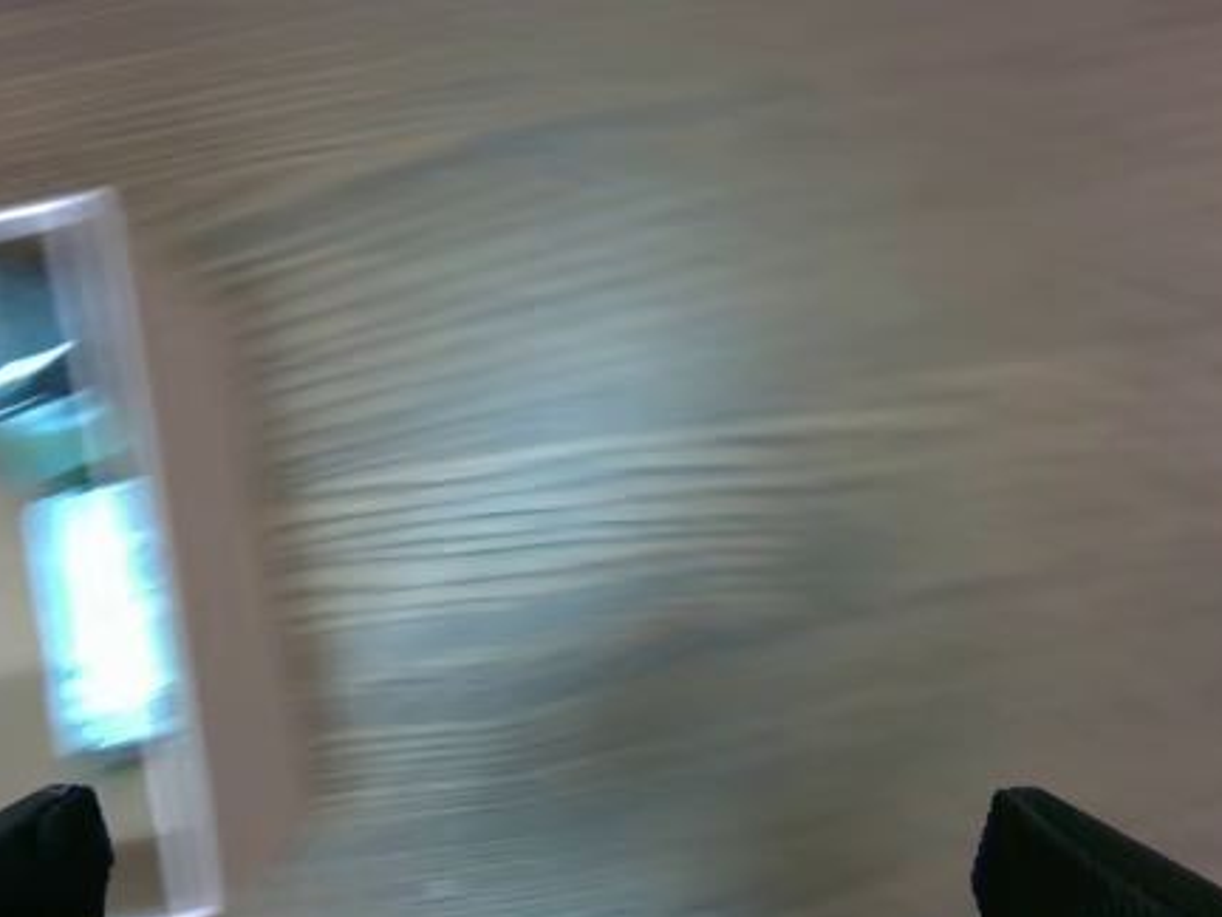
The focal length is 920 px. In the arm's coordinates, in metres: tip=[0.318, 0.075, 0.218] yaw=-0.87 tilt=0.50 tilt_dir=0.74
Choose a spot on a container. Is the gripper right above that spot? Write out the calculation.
Container: at (168, 680)
Where the gripper would land: (545, 649)
Gap right in the image ≈ -0.094 m
Gap up in the image ≈ 0.000 m
Image right, in the arm's axes = (cos(yaw), sin(yaw)) = (cos(-0.87), sin(-0.87)) = (0.645, -0.764)
Image up, in the arm's axes = (-sin(yaw), cos(yaw)) = (0.764, 0.645)
Move = gap right · image right + gap up · image up = -0.094 · (0.645, -0.764) + 0.000 · (0.764, 0.645) = (-0.061, 0.072) m
New position = tip + move = (0.318, 0.075) + (-0.061, 0.072) = (0.257, 0.147) m
Distance to move = √((-0.061)² + 0.072²) = 0.094 m
Lined up (within 0.02 m)? 0.094 ≥ 0.02, so no
